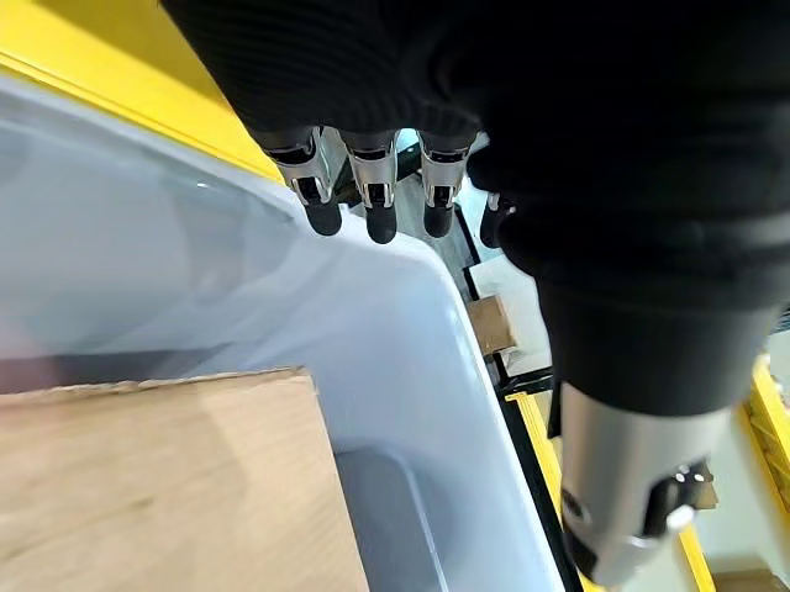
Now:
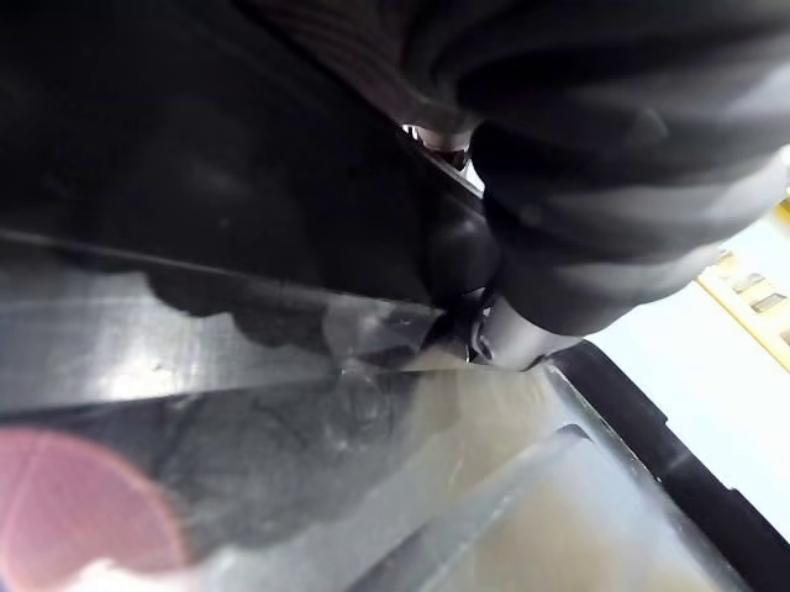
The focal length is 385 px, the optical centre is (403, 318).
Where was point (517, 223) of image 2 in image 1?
on the gripper
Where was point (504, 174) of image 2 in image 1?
on the gripper
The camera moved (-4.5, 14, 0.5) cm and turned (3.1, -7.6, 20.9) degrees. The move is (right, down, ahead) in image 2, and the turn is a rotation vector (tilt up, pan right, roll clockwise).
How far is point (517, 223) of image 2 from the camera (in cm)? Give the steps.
Same point in image 1: it moves with the camera, so can't triangulate
Depth by eye ≈ 7.9 cm
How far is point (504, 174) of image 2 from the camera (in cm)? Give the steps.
Same point in image 1: it moves with the camera, so can't triangulate
Depth by eye ≈ 7.2 cm
